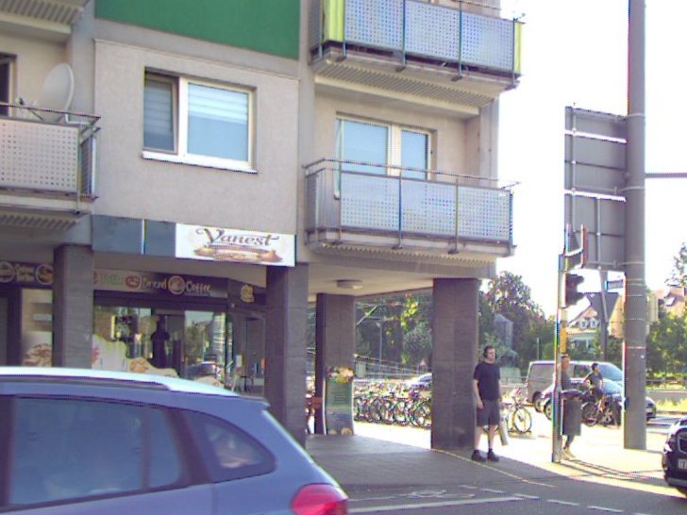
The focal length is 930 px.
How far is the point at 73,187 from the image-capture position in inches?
534

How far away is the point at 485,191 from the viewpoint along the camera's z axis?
16.1 m

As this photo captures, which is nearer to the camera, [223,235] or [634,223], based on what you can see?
[223,235]

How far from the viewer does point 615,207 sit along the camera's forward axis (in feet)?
65.9

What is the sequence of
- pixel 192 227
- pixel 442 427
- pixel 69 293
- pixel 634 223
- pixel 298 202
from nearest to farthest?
pixel 69 293
pixel 192 227
pixel 298 202
pixel 442 427
pixel 634 223

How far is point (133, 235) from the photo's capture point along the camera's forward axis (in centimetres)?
1392

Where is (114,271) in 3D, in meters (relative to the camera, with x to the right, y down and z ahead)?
(-4.11, 0.26, 16.92)

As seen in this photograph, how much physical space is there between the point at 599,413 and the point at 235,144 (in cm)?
1759

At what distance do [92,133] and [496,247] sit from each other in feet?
22.7

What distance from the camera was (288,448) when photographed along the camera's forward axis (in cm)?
435

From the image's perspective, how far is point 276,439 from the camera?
4303 millimetres

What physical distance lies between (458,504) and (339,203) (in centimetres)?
606

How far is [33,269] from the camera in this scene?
52.9ft

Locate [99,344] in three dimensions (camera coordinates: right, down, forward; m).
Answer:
(-4.34, 1.51, 16.66)

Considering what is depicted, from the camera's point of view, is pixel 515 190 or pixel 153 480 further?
pixel 515 190

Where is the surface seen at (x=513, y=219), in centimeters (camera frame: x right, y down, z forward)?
(300, -63, 1641)

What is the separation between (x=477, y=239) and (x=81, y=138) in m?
6.74

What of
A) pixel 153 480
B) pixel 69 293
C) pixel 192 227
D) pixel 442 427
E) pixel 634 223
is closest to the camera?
pixel 153 480

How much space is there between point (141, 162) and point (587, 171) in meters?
9.97

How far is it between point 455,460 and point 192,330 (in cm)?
1068

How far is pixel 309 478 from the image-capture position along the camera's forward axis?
434 cm

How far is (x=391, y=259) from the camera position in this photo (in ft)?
53.4

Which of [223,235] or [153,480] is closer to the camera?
[153,480]
